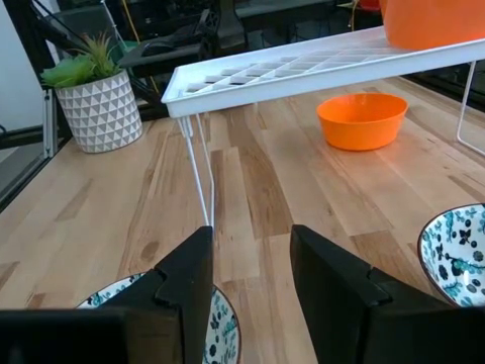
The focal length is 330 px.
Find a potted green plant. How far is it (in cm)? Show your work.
Position in the image: (89, 81)
Opposite edges: (74, 57), (120, 146)
Span in the image = √((120 − 74)² + (146 − 57)²) = 100 px
Physical span ≈ 17.8 cm
Depth = focal length × physical span ÷ span in the image = 330 × 17.8 ÷ 100 = 58.7 cm
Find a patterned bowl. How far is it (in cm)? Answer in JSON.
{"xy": [479, 242], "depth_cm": 23.3}
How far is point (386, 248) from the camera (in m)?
0.288
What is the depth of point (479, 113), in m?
0.471
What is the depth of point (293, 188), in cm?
39.7
